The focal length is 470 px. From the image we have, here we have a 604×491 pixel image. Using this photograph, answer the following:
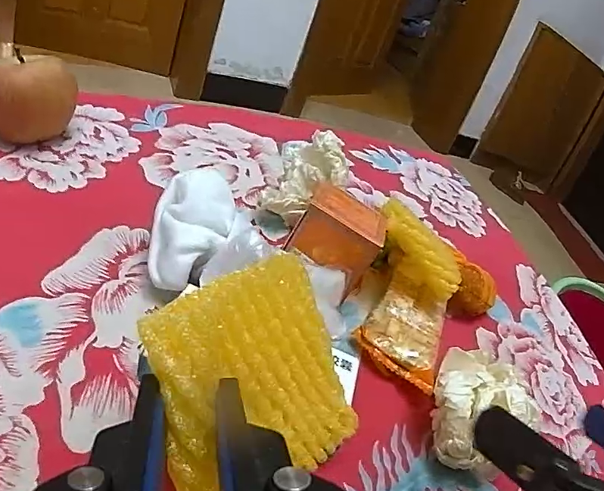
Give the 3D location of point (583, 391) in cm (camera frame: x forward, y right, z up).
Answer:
(30.6, 22.9, -10.6)

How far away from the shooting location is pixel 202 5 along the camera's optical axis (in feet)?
5.039

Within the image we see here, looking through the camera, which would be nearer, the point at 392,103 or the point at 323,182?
the point at 323,182

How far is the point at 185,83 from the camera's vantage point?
1.726 metres

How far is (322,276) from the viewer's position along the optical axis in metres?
0.223

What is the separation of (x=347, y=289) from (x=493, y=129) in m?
2.444

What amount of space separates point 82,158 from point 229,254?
0.155 m

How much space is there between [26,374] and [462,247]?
34.4 centimetres

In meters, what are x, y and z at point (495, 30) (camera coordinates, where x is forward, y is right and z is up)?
(1.951, 0.984, 1.018)

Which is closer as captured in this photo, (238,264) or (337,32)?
(238,264)

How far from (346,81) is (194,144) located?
2242mm

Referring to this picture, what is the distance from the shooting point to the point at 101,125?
0.331 m

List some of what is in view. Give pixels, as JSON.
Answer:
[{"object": "yellow foam fruit net", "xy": [245, 351]}]

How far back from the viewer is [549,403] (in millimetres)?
277

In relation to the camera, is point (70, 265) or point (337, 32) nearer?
point (70, 265)

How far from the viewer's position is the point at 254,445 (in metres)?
0.085

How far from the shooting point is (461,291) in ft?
0.945

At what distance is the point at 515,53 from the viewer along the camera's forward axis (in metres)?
2.073
